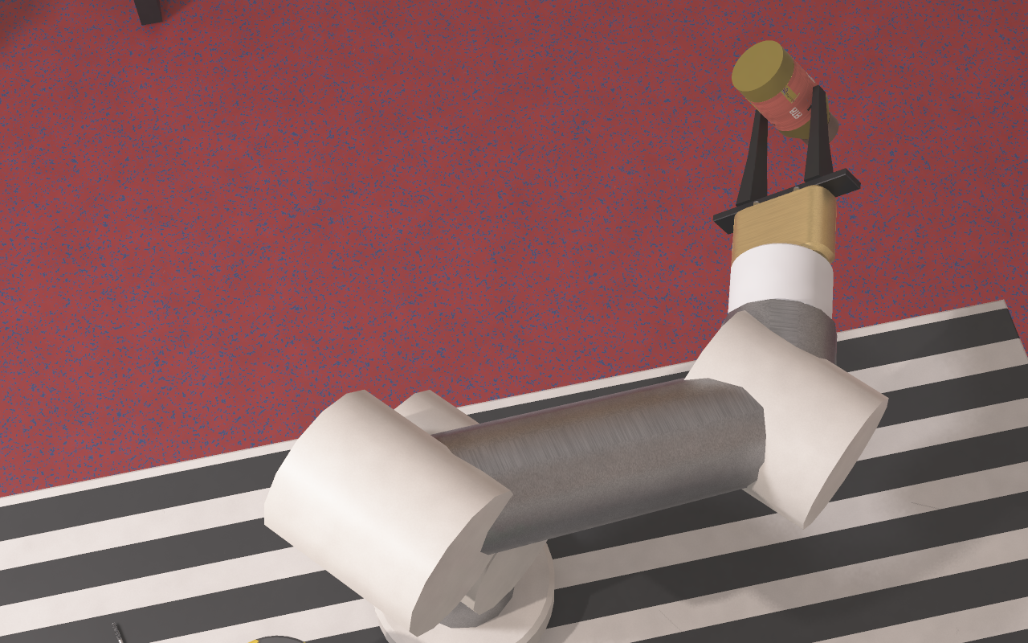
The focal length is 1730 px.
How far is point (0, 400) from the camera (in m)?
2.324
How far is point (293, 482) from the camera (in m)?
1.007
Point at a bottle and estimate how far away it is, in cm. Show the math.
Pixel: (779, 89)
Endpoints: (744, 53), (809, 118)
Size in pixels = sqrt((809 - 744)**2 + (118 - 53)**2) = 92 px
True size ~ 6.9 cm
Depth = focal length * true size / size in pixels = 1730 * 6.9 / 92 = 129.8 cm
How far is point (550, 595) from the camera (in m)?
1.261
